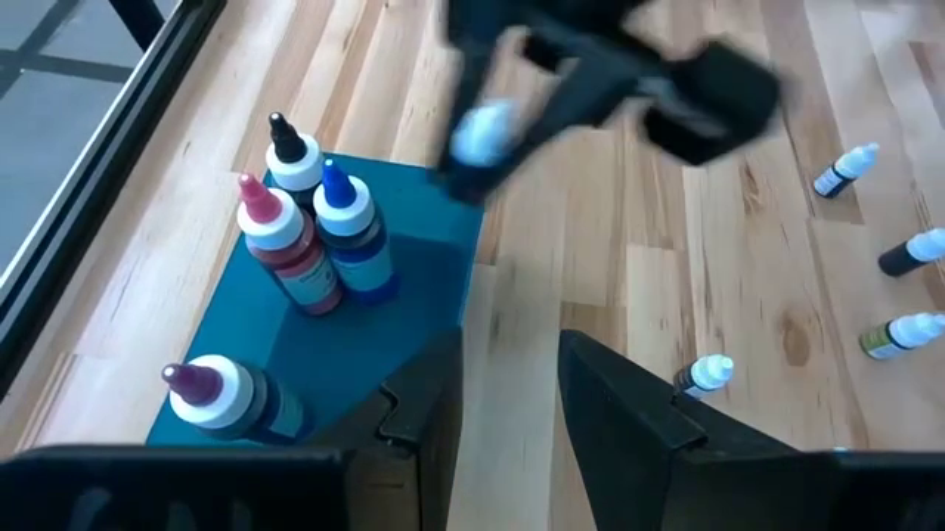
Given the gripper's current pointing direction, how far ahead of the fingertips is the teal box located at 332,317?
177 millimeters
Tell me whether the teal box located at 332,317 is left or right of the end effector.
left
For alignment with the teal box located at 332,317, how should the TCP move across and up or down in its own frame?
left: 101 millimeters; down: 76 millimeters
